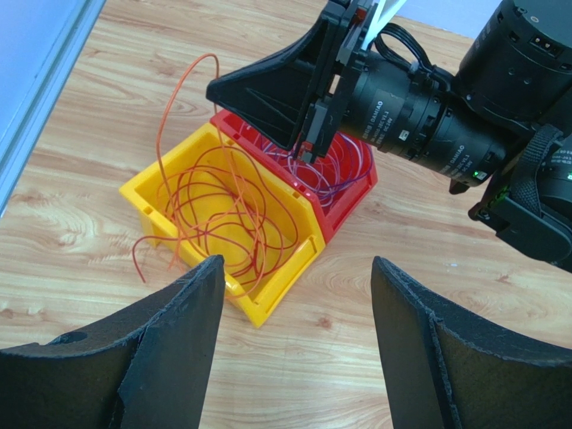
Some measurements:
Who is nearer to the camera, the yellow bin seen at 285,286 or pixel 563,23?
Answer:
Pixel 563,23 is the nearer one.
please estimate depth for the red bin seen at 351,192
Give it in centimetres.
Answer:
Looks like 46.3 cm.
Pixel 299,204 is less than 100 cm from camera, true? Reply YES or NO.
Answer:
YES
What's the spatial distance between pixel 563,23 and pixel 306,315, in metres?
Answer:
I'd say 0.336 m.
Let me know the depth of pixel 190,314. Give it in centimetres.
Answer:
Roughly 10.2 cm.
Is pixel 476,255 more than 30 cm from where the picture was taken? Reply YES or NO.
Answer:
YES
